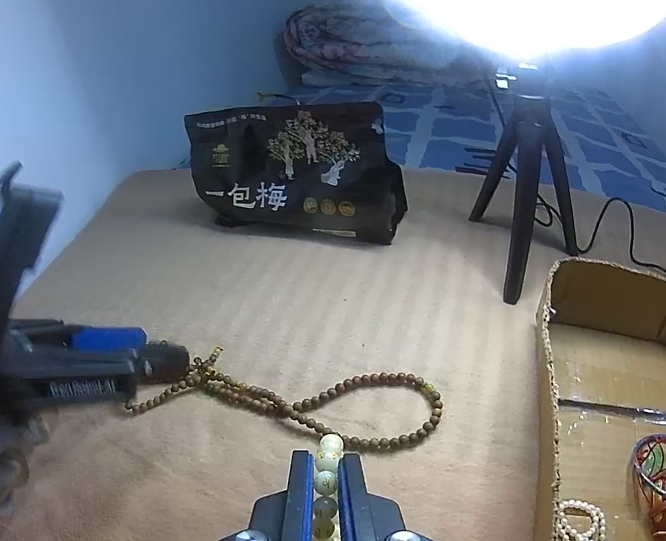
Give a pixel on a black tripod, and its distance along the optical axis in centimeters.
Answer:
[530, 192], 30.5 centimeters

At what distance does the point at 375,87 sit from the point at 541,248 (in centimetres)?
78.1

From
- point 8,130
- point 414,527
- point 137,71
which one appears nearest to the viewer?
point 414,527

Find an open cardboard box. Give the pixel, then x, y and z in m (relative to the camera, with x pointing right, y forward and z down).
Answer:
(550, 375), at (0.120, 0.192, 0.052)

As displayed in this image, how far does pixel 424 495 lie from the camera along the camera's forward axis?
20.5 cm

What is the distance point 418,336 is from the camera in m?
0.306

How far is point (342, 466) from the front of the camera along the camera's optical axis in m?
0.105

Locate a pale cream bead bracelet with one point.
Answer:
(326, 511)

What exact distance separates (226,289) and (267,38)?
36.03 inches

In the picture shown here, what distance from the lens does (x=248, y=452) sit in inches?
9.52

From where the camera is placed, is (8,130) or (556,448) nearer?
(556,448)

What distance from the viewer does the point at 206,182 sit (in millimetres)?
453

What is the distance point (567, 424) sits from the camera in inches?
8.74

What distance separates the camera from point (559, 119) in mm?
777

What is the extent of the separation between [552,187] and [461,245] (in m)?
0.217

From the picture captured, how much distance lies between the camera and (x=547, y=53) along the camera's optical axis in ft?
0.827

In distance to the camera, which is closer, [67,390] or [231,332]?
[67,390]

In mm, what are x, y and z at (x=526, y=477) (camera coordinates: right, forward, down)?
(123, 202, 121)

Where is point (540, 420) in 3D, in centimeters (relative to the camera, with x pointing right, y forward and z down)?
(13.8, 22.5, 9.2)

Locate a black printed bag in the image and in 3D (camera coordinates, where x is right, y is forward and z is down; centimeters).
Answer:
[302, 173], at (-2.9, 39.7, -9.9)

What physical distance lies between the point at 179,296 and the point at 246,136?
0.592ft
